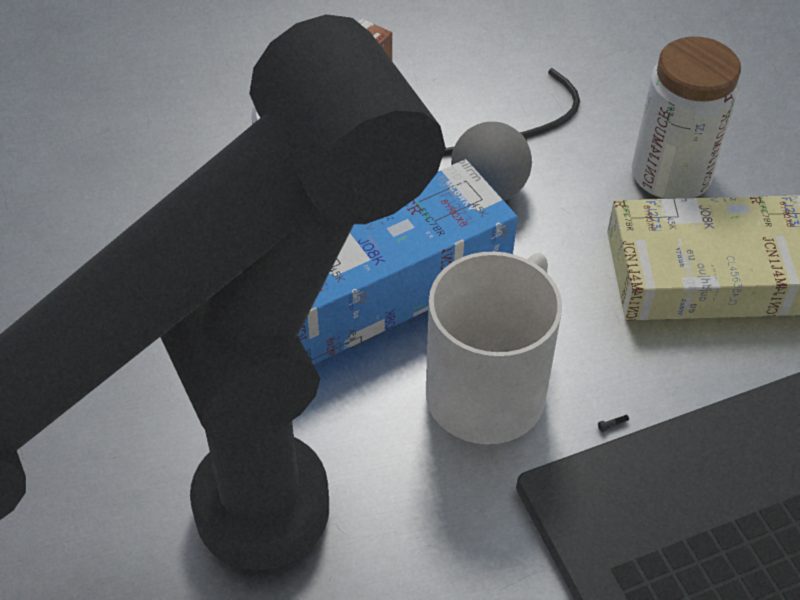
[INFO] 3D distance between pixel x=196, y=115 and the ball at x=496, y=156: 28.7 cm
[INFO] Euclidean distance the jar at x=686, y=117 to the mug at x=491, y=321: 22.5 cm
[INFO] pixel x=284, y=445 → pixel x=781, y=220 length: 45.3 cm
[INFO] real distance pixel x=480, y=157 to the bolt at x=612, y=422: 24.0 cm
